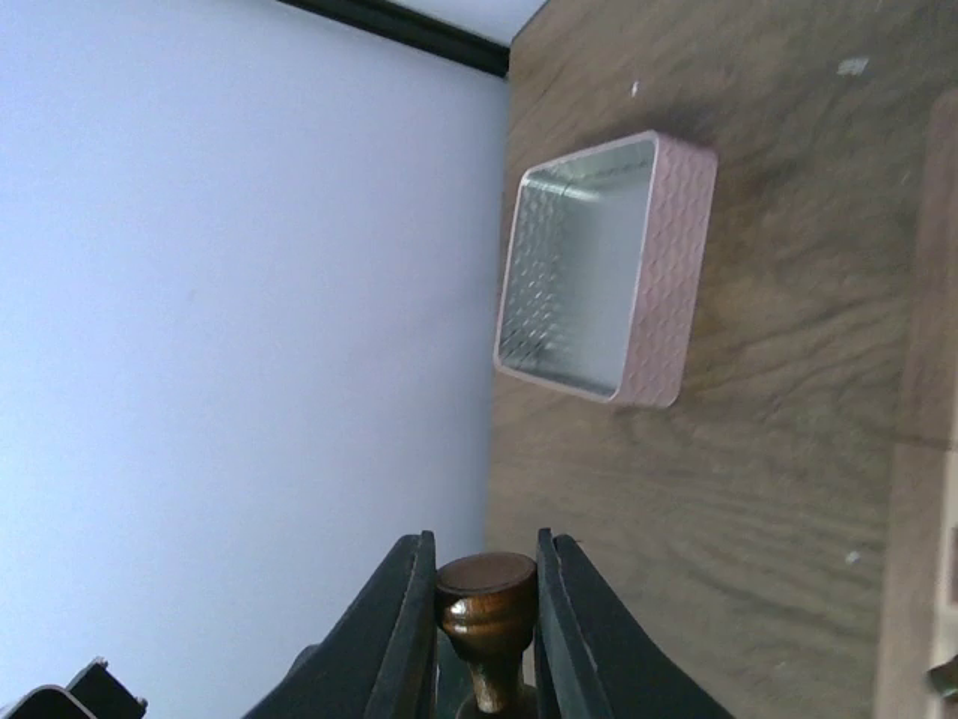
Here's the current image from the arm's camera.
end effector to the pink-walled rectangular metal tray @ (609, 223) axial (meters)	0.40
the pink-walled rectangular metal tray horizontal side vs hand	right
